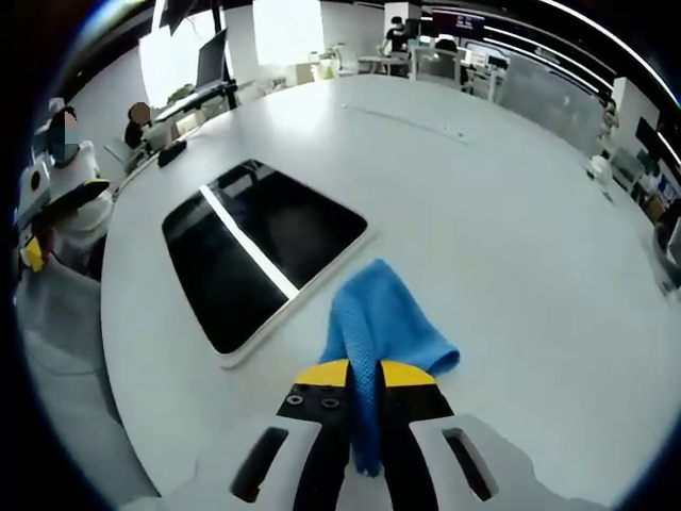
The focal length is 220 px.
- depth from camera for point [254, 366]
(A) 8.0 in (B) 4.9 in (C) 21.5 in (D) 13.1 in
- B
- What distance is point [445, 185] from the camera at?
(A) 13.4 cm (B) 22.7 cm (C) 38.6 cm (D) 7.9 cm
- B
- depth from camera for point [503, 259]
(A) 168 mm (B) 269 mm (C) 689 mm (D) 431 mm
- A
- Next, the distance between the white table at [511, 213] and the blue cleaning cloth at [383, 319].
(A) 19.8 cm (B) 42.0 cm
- A
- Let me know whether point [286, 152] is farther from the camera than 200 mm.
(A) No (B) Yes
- B
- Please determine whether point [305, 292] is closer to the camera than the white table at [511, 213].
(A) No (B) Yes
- B
